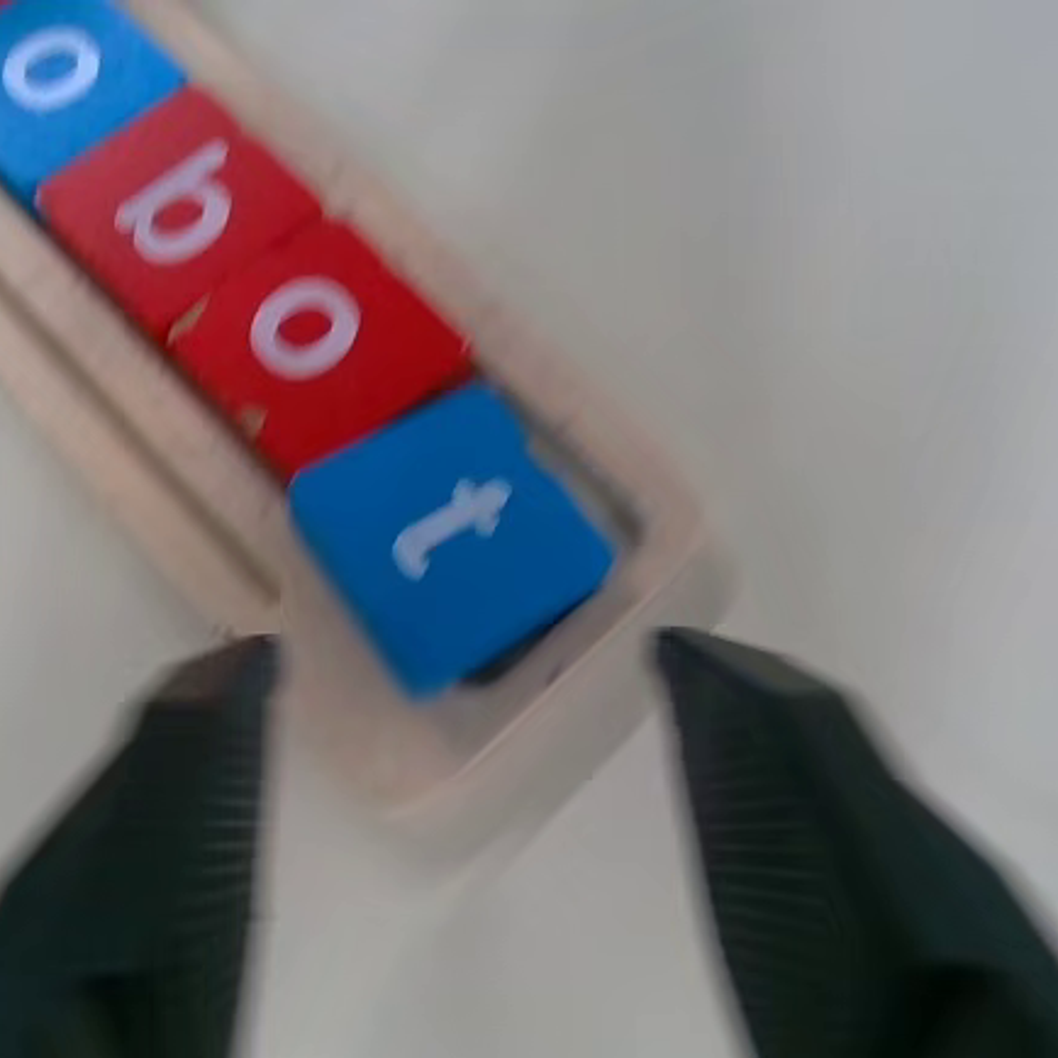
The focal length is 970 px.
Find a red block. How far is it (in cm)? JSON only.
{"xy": [179, 201], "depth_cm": 14.8}
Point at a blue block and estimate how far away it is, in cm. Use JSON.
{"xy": [454, 547], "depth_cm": 12.6}
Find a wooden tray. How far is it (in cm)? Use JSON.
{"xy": [157, 457], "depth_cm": 14.3}
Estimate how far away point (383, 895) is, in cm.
11.9
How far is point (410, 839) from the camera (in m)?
0.12
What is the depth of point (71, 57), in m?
0.16
